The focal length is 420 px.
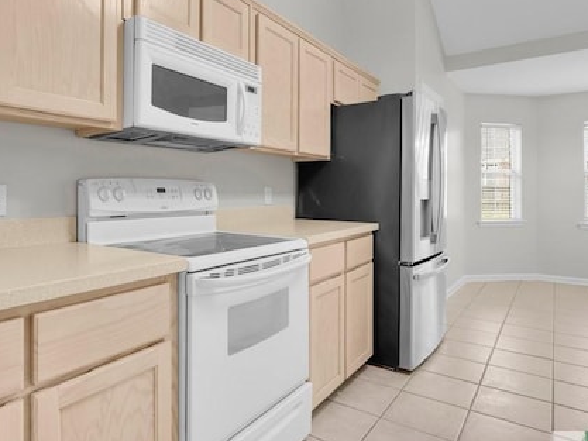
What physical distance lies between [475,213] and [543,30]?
91.4 inches

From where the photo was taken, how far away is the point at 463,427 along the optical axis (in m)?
2.26

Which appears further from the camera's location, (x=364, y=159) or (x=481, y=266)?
(x=481, y=266)

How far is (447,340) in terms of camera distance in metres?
3.58

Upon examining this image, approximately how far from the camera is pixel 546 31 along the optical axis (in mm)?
4271

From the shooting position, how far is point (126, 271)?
1135 mm

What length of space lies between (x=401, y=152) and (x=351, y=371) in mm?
1376

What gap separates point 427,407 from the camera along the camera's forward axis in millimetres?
2445

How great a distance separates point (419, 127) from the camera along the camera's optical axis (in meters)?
2.80

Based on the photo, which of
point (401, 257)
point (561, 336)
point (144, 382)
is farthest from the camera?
point (561, 336)

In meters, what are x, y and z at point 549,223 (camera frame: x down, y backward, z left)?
(0.01, -5.97, -3.30)

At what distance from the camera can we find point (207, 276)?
1389mm

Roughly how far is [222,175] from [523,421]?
2033 mm

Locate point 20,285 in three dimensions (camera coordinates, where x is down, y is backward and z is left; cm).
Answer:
(15, -91, 62)

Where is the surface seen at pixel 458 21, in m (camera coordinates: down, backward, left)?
(-2.03, -4.38, -1.66)

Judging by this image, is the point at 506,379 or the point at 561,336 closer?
the point at 506,379

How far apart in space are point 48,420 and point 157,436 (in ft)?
1.29

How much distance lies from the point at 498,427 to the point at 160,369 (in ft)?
5.93

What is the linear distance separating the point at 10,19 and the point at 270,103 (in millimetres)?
1423

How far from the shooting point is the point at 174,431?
4.50 feet

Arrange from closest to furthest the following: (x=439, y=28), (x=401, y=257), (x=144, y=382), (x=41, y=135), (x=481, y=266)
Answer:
(x=144, y=382)
(x=41, y=135)
(x=401, y=257)
(x=439, y=28)
(x=481, y=266)

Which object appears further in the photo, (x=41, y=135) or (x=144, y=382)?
(x=41, y=135)

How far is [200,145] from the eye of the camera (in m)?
2.07
